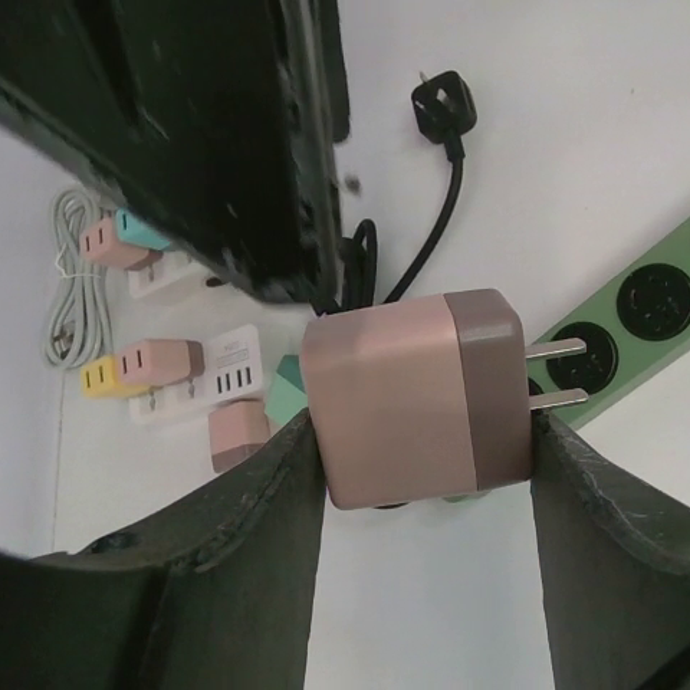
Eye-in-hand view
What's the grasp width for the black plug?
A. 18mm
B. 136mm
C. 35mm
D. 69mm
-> C.
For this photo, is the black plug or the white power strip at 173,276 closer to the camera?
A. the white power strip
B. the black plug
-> B.
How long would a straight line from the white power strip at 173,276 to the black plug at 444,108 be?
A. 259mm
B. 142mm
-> A.
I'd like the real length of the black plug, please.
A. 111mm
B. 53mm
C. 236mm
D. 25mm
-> B.
